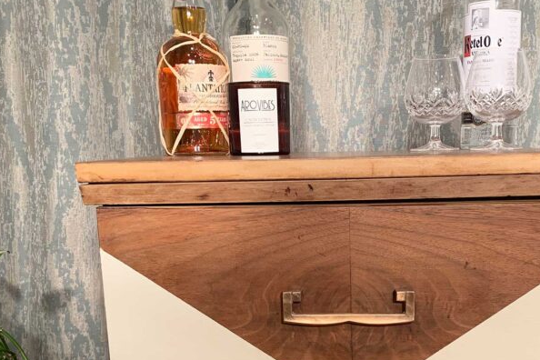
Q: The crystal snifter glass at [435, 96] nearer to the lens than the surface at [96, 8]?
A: Yes.
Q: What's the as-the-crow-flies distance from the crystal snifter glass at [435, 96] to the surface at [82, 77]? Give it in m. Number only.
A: 0.58
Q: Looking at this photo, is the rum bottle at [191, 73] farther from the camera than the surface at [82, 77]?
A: No.
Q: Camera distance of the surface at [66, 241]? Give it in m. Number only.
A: 1.79
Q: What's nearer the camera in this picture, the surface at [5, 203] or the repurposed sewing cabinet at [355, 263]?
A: repurposed sewing cabinet at [355, 263]
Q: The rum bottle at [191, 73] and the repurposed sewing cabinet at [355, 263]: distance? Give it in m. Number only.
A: 0.35
